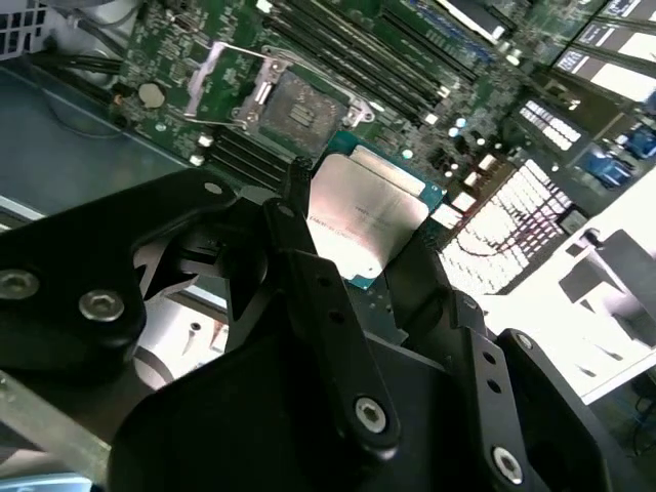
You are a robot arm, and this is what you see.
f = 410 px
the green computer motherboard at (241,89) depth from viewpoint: 32.8 centimetres
